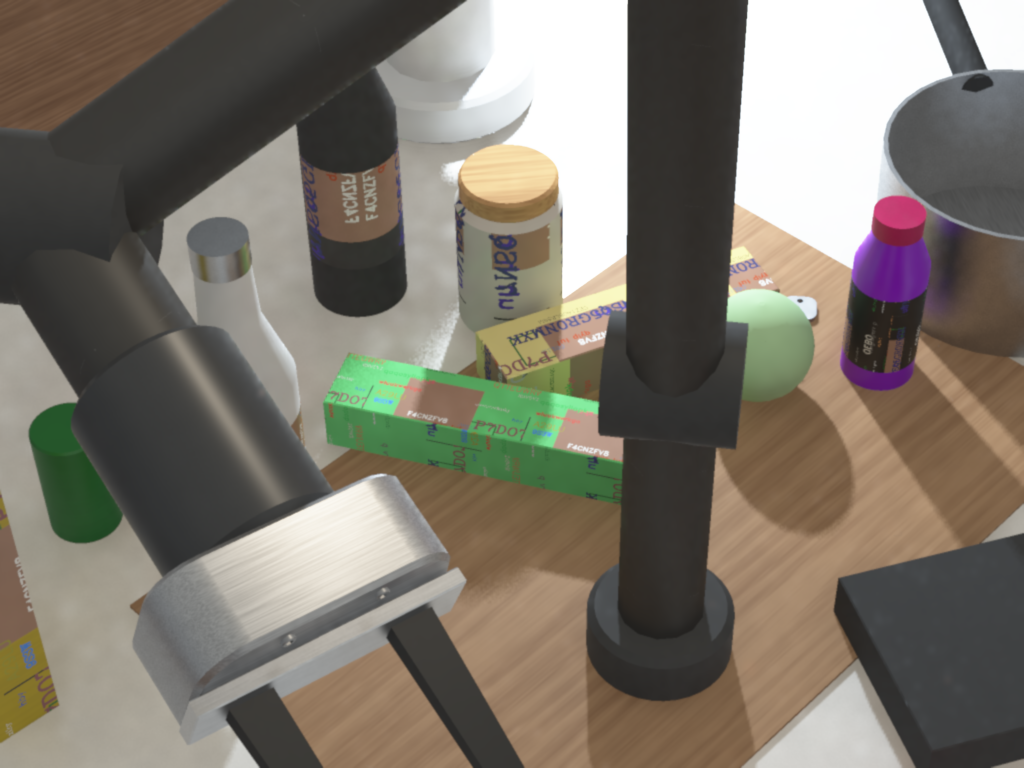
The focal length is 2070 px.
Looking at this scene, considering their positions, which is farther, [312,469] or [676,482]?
[676,482]

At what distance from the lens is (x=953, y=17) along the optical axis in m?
1.345

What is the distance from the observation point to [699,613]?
3.513 feet

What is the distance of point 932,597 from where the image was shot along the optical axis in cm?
109.3

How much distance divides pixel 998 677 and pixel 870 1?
2.156ft

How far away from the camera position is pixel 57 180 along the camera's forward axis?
673mm

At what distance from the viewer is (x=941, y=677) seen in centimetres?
105.5

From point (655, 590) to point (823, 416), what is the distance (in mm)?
236

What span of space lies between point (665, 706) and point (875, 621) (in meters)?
0.118

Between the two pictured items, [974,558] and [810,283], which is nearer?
[974,558]

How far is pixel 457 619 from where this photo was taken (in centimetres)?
112.4

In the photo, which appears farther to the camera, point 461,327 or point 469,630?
point 461,327

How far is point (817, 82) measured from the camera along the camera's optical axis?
4.837 ft

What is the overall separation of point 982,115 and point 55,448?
2.063 feet

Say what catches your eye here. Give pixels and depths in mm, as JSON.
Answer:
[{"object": "bottle", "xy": [887, 297], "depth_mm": 1194}, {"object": "jar", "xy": [508, 235], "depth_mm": 1212}]

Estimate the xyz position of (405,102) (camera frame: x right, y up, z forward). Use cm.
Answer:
(-7.2, 19.2, 140.8)

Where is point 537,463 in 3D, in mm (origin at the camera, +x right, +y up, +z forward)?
(15, -45, 1178)

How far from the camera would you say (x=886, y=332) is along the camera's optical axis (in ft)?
3.979
